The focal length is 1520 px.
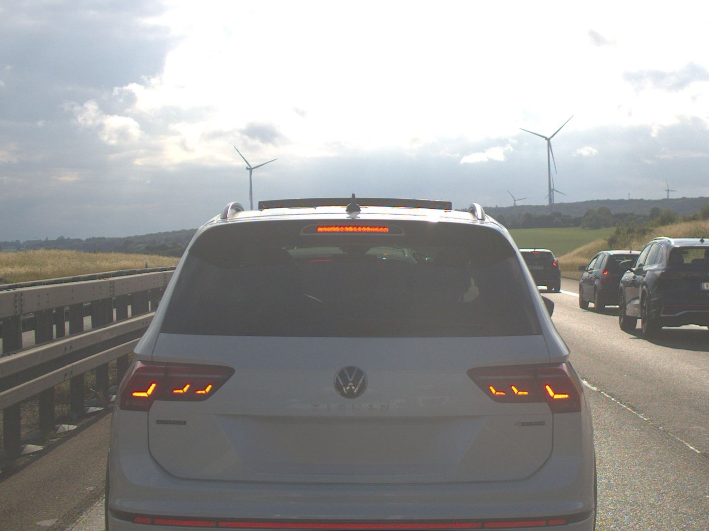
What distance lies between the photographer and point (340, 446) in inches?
202

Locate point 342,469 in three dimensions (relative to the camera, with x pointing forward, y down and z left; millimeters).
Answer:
(5201, 693, 42)

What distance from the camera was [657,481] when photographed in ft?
31.8

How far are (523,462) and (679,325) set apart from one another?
1963 cm

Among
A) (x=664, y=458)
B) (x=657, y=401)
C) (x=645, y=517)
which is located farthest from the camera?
(x=657, y=401)

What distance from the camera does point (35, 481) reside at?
10.00 m

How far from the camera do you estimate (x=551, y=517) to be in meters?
5.34

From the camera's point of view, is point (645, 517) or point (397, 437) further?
point (645, 517)

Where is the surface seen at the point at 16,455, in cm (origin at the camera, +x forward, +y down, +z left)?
(1140, 142, 253)

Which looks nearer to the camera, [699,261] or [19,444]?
[19,444]

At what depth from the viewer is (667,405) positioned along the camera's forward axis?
46.5ft

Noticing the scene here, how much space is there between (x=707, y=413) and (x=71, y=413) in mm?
6223

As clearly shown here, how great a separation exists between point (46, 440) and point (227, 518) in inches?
294

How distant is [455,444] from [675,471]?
539 cm

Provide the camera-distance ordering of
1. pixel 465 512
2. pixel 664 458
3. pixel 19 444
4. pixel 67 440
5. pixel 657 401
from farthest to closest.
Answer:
pixel 657 401 > pixel 67 440 > pixel 19 444 > pixel 664 458 > pixel 465 512

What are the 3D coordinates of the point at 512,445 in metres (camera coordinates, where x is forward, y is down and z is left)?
(5.07, 0.60, -0.53)

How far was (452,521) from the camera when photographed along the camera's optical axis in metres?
5.25

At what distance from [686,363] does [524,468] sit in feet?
48.5

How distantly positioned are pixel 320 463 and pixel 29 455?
5.85 meters

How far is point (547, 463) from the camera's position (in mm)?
5086

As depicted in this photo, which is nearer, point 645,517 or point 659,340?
point 645,517

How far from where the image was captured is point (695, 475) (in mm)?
9847

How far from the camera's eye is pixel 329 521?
5319 millimetres
